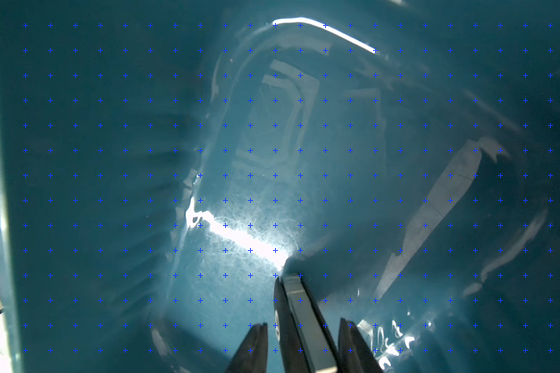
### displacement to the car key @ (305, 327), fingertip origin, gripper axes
right: 0.1 centimeters, up: 1.0 centimeters, back: 0.4 centimeters

